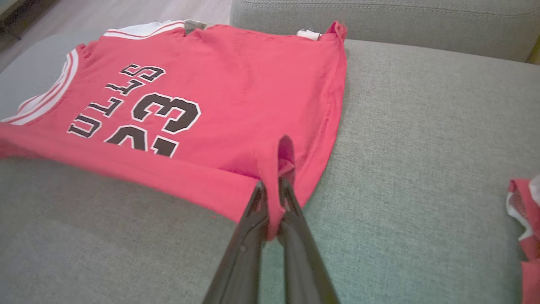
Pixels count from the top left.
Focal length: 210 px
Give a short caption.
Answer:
Gripper pinching a red Bulls jersey
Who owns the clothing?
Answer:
The photo doesn't show who it belongs to, so I can't tell.
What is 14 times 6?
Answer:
It's 84
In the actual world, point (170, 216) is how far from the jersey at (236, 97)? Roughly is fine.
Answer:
5 inches
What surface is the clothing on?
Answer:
It's lying on a grey-green fabric surface that looks like a sofa seat.
